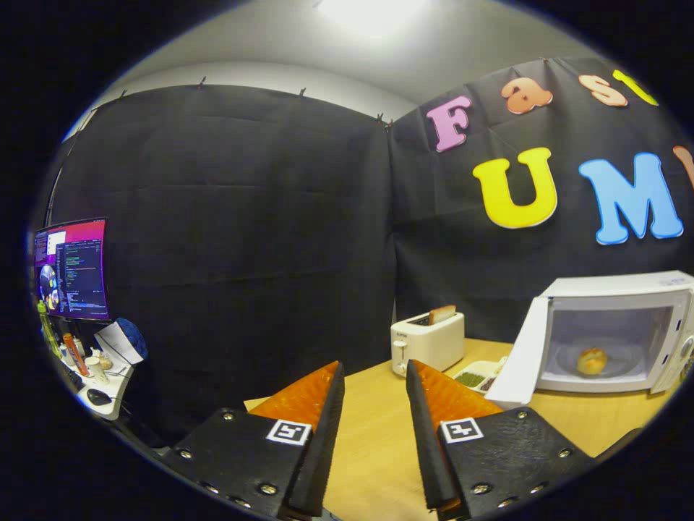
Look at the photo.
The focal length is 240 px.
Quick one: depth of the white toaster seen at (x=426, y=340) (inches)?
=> 19.0
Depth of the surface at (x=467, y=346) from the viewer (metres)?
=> 0.697
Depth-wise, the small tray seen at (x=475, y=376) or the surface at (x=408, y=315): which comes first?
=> small tray seen at (x=475, y=376)
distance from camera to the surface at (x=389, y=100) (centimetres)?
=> 185.1
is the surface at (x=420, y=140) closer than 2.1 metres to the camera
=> Yes.
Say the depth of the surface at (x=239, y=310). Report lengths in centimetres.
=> 74.3
